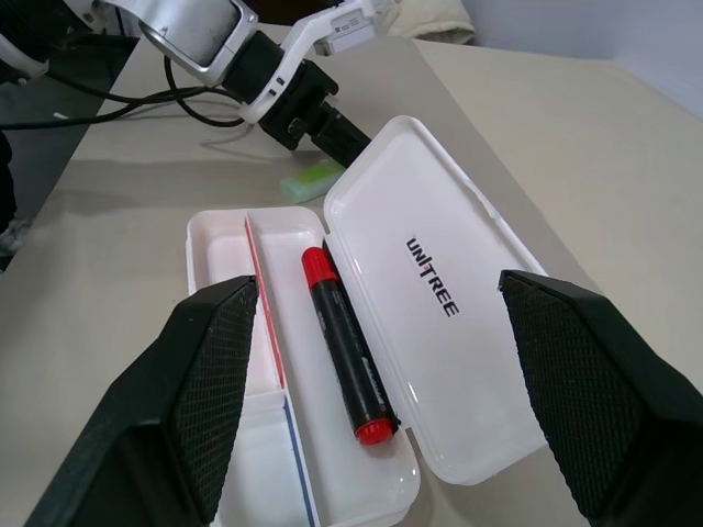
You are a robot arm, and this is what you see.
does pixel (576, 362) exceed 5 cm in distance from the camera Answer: yes
